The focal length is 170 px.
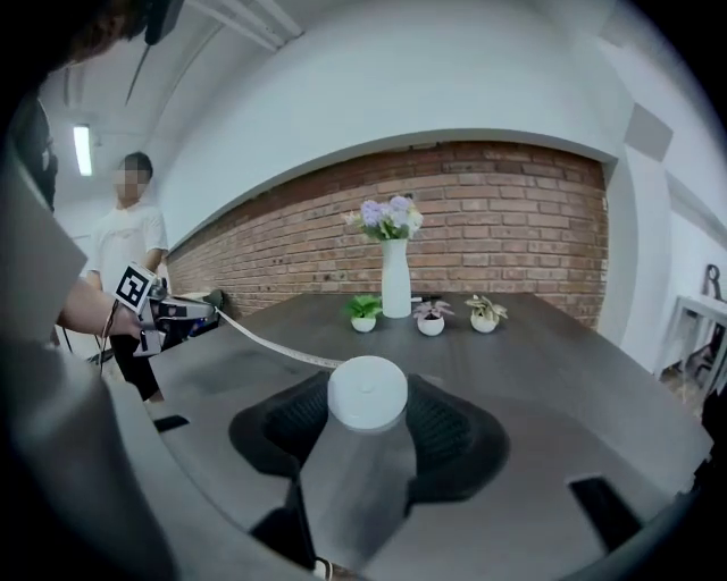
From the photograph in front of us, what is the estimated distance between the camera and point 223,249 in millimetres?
1225

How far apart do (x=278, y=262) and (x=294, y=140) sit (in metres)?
0.710

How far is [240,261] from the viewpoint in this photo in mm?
1162

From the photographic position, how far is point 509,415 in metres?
0.149

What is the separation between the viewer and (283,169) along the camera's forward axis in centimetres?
71.2

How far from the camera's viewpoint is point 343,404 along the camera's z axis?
88 mm

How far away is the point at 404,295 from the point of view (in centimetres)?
50.4

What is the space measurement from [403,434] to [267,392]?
222 millimetres

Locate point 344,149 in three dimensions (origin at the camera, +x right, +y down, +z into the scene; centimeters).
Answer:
(-9.7, -60.9, 60.0)

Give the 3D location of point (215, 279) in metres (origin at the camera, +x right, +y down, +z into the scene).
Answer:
(-1.528, -0.127, 1.383)

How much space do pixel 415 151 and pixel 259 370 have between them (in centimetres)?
95.3

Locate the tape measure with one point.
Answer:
[368,394]

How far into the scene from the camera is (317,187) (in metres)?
0.814

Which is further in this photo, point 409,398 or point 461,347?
point 461,347

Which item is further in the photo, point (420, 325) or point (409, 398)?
point (420, 325)

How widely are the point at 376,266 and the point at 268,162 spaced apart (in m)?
0.831

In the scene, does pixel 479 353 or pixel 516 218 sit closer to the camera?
pixel 479 353

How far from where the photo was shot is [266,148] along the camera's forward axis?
71.1 cm

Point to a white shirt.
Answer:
[126, 244]
